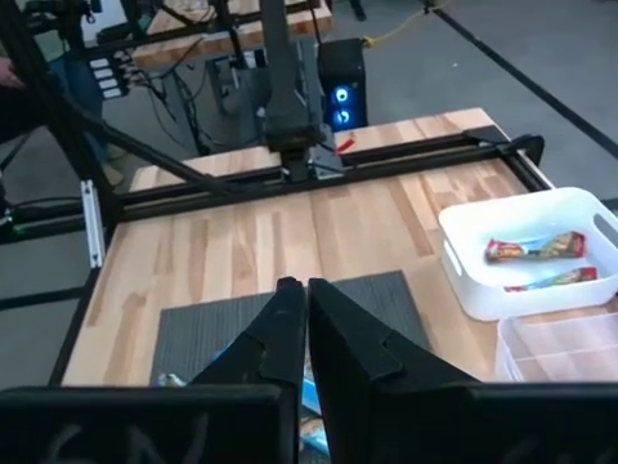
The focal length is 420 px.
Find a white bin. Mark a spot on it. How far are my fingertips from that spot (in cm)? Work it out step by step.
Where the fingertips would meet: at (313, 300), depth ≈ 10.9 cm
White bin: at (554, 212), depth ≈ 55.8 cm
Forward = object depth - fingertip depth = 55.8 - 10.9 = 44.9 cm
Right of the fingertips ≈ 36.8 cm
Down from the fingertips ≈ -4.1 cm
Distance = √(forward² + right² + down²) = √(44.9² + 36.8² + (-4.1)²) = 58.2 cm
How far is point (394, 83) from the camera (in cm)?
293.5
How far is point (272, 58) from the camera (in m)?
0.664
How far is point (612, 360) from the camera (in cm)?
45.2
